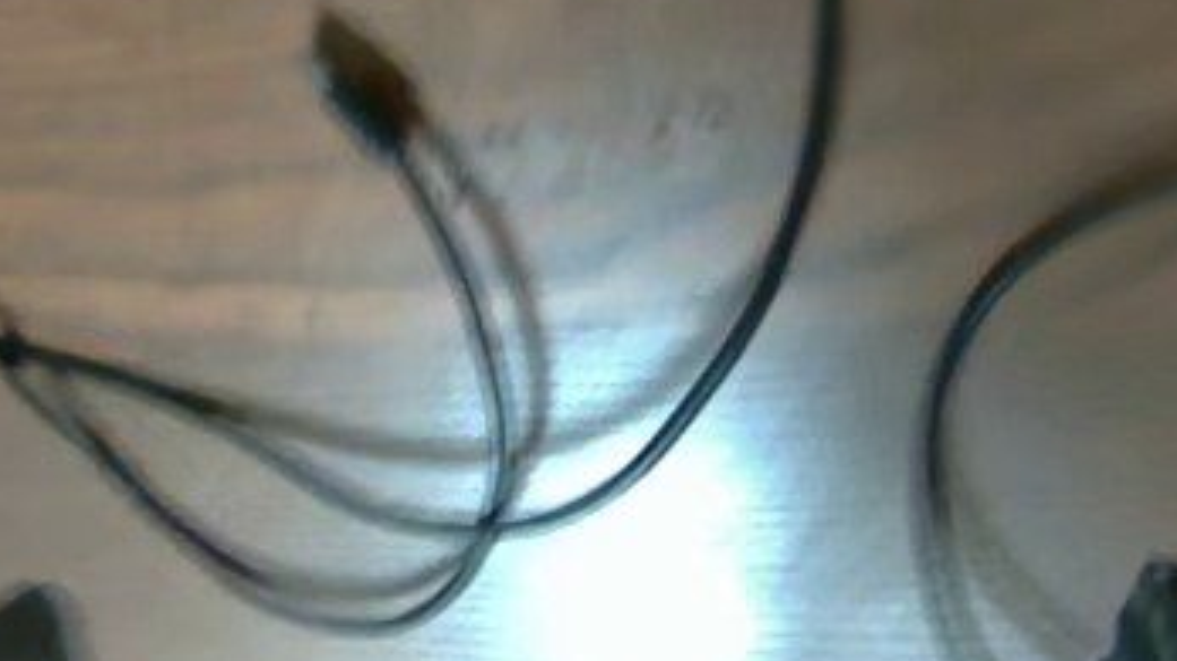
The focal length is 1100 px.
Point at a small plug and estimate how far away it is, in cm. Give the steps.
Position in the image: (368, 86)
Endpoints: (313, 36), (409, 132)
Size in pixels = √((409 - 313)² + (132 - 36)²) = 136 px
True size ≈ 3.3 cm
Depth = focal length · true size / size in pixels = 1100 · 3.3 / 136 = 26.7 cm
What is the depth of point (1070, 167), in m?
0.227
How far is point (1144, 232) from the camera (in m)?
0.227
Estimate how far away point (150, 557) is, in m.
0.333
